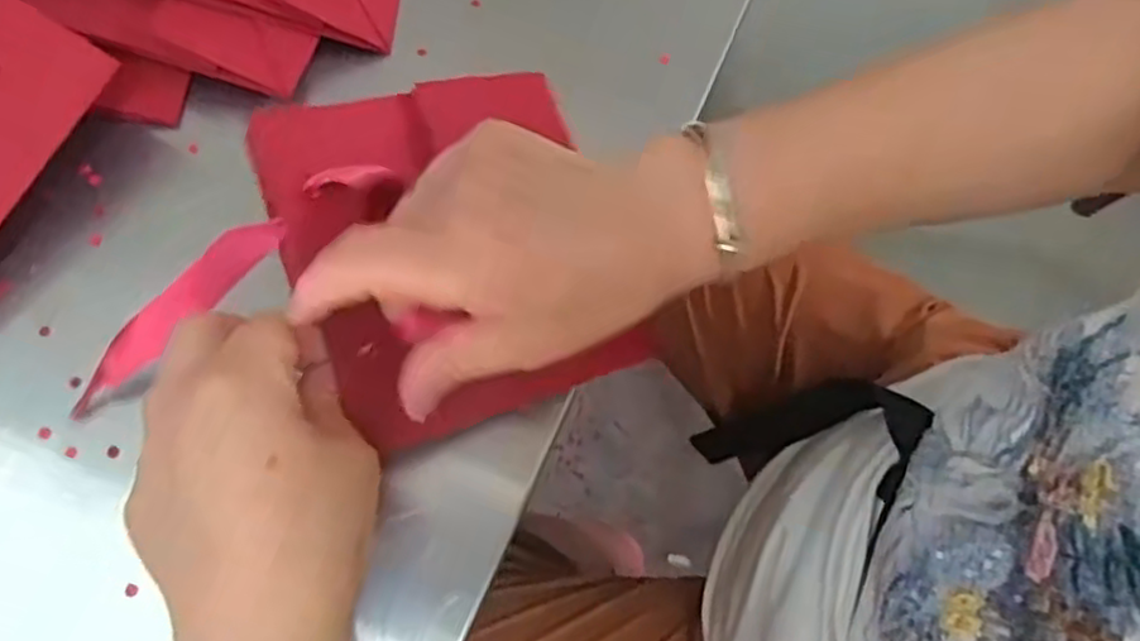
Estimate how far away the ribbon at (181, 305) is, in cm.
31.9
